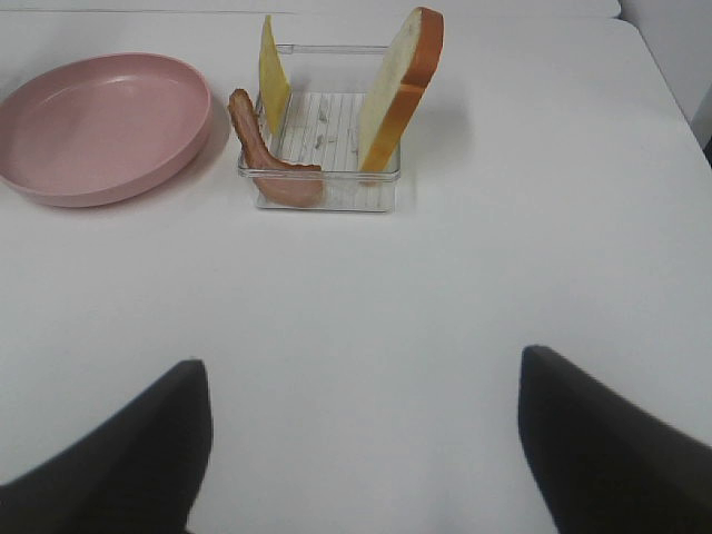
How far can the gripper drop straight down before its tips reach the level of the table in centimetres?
23.7 centimeters.

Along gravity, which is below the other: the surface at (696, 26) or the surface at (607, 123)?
The surface at (607, 123).

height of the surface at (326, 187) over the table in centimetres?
2.6 centimeters.

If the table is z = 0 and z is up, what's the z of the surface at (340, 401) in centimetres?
0.0 centimeters.

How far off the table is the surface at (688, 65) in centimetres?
3.3 centimeters.

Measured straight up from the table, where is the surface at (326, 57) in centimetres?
3.7 centimeters.

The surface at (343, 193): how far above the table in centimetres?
1.9 centimeters.

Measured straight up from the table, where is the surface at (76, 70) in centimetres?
2.5 centimeters.

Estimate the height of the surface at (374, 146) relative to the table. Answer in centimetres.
4.7 centimeters.

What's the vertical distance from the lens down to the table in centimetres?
35.0 centimeters.

